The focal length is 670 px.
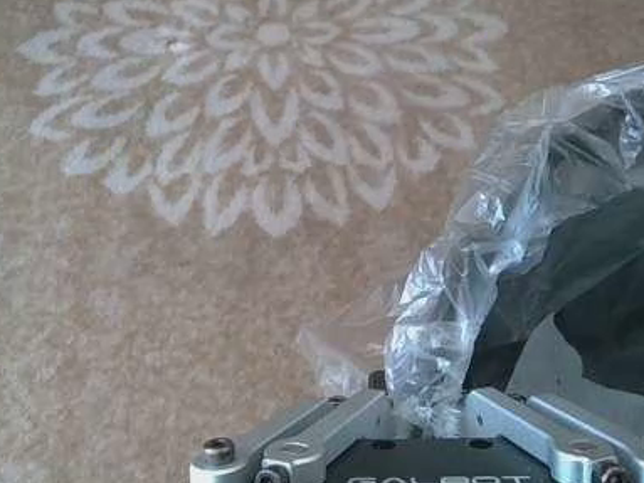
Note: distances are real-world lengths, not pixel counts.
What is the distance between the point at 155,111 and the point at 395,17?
24.9 cm

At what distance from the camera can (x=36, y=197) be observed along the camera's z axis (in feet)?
1.81

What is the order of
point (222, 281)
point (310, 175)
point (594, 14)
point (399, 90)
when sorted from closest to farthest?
point (222, 281)
point (310, 175)
point (399, 90)
point (594, 14)

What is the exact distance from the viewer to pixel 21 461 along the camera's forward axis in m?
0.45

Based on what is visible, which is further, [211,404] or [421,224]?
[421,224]

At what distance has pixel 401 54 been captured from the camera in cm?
62.3

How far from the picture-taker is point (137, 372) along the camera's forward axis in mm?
479

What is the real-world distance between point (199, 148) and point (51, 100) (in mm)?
143

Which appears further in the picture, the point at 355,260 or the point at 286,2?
the point at 286,2

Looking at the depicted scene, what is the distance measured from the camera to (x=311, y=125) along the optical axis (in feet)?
1.91

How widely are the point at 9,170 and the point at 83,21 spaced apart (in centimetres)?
17.6

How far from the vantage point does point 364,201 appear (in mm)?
545

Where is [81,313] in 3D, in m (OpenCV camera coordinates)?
(-0.174, 0.052, 0.502)

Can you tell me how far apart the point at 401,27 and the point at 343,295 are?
290 millimetres

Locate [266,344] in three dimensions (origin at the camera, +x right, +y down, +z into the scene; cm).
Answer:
(-3.9, 7.4, 48.7)

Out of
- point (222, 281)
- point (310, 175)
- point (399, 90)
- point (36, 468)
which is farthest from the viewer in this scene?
point (399, 90)

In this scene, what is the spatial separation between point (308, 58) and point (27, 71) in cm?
25.2

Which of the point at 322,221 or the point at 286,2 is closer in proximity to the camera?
the point at 322,221

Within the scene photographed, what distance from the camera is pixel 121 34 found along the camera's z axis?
0.64m

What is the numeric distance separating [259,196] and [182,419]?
0.608ft

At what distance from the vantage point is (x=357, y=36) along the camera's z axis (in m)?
0.64

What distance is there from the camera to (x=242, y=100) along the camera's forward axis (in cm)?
59.8

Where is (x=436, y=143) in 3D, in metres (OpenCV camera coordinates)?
(0.101, -0.085, 0.572)
